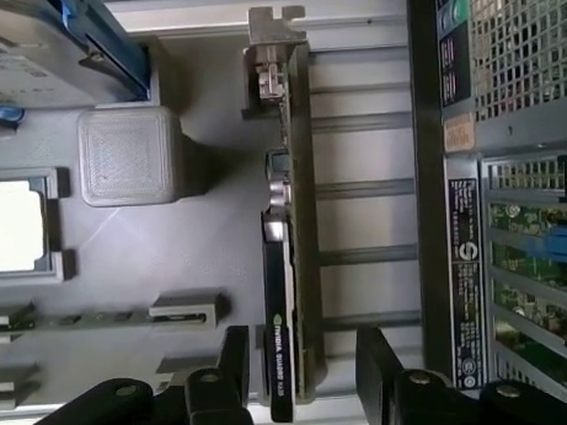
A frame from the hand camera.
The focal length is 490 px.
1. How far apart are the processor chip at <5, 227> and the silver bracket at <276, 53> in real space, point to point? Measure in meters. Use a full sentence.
The distance from the processor chip at <5, 227> to the silver bracket at <276, 53> is 0.184 m.
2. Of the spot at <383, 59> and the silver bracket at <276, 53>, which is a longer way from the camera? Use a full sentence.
Between the spot at <383, 59> and the silver bracket at <276, 53>, the one lying at greater depth is the spot at <383, 59>.
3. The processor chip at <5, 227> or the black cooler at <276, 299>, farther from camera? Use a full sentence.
Out of the processor chip at <5, 227> and the black cooler at <276, 299>, the one further from the camera is the processor chip.
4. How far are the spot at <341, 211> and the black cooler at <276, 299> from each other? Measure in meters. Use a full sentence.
Between the spot at <341, 211> and the black cooler at <276, 299>, the distance is 0.095 m.
